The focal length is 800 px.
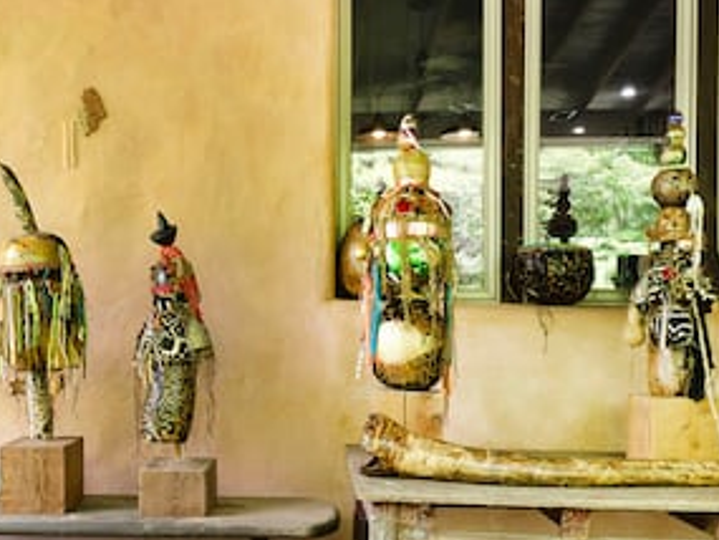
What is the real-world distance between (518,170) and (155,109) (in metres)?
1.43

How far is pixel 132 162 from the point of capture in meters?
3.03

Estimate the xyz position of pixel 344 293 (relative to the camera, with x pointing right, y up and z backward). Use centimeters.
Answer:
(-6, -10, -312)

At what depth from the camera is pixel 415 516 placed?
2.17m

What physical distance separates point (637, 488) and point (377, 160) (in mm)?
1623

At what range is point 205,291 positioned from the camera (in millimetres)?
3023

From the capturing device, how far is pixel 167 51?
305 centimetres

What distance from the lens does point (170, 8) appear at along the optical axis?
3.06 metres

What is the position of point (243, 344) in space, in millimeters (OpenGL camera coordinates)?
(-446, -286, -3019)

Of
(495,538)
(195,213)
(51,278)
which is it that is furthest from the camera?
(195,213)

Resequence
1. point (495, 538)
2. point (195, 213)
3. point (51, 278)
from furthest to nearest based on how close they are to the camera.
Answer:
point (195, 213) > point (51, 278) > point (495, 538)

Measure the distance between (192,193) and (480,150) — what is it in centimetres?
115

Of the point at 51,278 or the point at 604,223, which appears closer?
the point at 51,278

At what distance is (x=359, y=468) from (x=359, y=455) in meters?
0.33

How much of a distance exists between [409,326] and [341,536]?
1087 mm

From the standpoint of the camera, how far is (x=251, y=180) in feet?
9.99

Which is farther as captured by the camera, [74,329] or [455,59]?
[455,59]

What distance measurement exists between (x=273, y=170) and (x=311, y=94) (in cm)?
32

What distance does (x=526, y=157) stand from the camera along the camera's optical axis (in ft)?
10.6

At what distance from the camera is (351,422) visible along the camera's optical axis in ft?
9.91

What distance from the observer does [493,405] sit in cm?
303

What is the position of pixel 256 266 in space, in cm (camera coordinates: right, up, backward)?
(-40, 1, -303)

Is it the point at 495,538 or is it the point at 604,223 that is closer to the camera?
the point at 495,538
